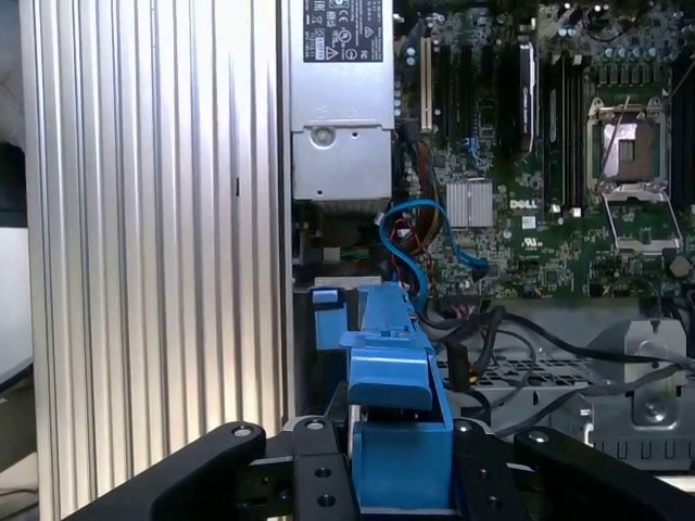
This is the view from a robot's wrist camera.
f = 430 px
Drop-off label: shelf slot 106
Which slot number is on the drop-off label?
The drop-off label says slot 106.

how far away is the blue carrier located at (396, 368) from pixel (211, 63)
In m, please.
0.421

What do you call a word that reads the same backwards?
A palindrome.

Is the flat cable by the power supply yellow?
No, it's blue.

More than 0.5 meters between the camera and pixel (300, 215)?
no

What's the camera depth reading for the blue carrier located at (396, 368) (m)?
0.110

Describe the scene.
A robot gripper is holding a blue plastic part inside an open desktop computer. A green circuit board, a metal power supply and several cables are visible. A ridged silver metal surface lies on the left.

